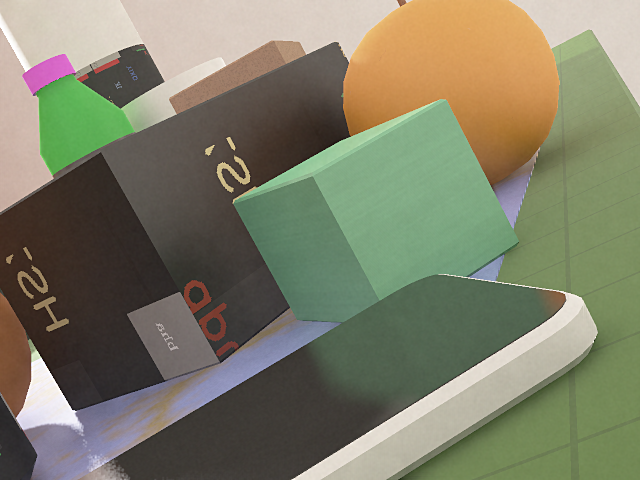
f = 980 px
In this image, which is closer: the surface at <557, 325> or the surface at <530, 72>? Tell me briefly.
The surface at <557, 325> is the nearer one.
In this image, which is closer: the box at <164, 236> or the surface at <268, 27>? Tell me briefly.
The box at <164, 236> is the nearer one.
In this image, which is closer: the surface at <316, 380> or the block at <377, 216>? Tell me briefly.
The surface at <316, 380> is the nearer one.
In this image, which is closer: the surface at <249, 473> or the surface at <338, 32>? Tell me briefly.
The surface at <249, 473> is the nearer one.
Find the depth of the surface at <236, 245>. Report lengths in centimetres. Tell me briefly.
About 29.9 cm from the camera.
